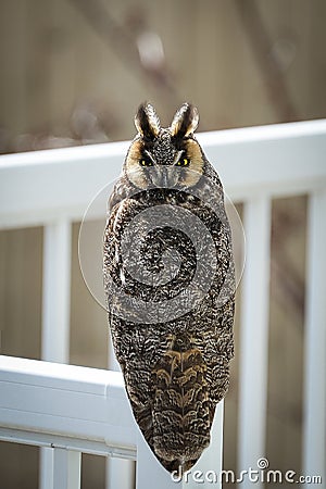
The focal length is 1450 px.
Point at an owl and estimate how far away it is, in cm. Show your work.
Location: (168, 286)
Edge pixels: (149, 103), (182, 472)
Size in the image = √((182 - 149)² + (472 - 103)²) = 370 px
Real size ≈ 36.0 cm
Distance from the camera = focal length · real size / size in the image = 1450 · 36.0 / 370 = 141.1 cm
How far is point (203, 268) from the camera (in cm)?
141.2
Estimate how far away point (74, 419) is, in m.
1.754
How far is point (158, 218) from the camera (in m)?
1.407
